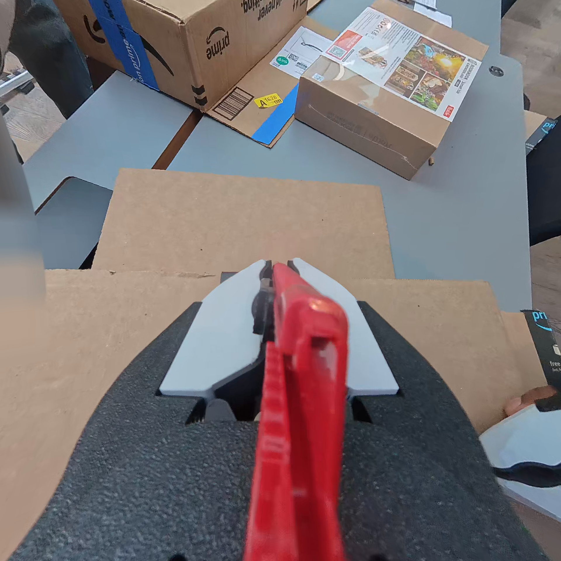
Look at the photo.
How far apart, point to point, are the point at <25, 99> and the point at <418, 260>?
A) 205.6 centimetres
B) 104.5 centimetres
A
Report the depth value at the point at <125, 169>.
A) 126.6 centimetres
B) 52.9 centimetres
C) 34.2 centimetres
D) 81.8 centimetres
C
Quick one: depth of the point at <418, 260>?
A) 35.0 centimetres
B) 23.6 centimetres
A
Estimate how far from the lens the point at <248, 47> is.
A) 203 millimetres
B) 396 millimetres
B
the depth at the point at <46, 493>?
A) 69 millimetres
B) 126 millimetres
B
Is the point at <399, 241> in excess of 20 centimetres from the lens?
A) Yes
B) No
A
